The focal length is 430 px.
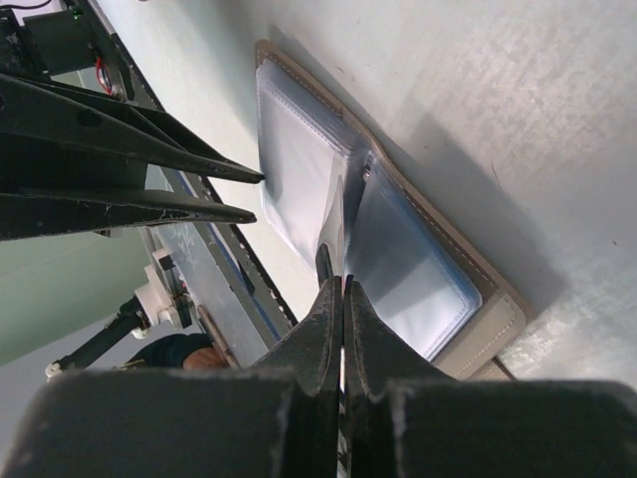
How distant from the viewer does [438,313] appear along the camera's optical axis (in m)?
0.14

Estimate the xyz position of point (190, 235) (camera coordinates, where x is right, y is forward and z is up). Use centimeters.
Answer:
(-16.5, 56.9, 0.5)

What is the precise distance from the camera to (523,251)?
0.400ft

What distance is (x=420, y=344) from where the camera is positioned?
160 mm

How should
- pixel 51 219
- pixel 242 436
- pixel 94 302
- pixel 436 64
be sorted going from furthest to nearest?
1. pixel 94 302
2. pixel 51 219
3. pixel 436 64
4. pixel 242 436

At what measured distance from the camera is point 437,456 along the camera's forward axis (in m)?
0.03

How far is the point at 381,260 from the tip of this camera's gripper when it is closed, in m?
0.02

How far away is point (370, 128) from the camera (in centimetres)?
16.0

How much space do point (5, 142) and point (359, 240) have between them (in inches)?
6.08

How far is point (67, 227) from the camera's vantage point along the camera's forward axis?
0.653 ft

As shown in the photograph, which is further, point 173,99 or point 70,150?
point 173,99

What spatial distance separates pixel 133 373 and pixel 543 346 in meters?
0.13

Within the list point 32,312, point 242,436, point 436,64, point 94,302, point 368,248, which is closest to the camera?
point 242,436

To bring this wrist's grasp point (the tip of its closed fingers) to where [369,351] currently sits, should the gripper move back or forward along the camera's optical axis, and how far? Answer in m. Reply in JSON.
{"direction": "back", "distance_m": 0.065}

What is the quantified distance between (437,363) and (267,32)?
0.16 metres

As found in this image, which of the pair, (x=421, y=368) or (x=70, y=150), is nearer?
(x=421, y=368)

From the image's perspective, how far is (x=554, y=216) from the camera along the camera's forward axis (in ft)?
0.35

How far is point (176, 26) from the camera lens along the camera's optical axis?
29.3cm

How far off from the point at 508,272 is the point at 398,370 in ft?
0.24

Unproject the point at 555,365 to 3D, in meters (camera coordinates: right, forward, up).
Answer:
(0.075, 0.130, -0.040)

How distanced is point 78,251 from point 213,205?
5.808ft

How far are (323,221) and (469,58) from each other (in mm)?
96

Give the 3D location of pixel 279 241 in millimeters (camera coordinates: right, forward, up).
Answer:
(-27, 302, -2)

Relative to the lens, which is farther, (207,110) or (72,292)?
(72,292)

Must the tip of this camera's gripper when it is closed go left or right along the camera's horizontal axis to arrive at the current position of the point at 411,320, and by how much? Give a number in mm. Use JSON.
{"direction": "right", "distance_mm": 26}

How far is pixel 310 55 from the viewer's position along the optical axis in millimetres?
173

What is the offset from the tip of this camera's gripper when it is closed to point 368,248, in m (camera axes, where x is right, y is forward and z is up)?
(0.011, 0.021, 0.013)
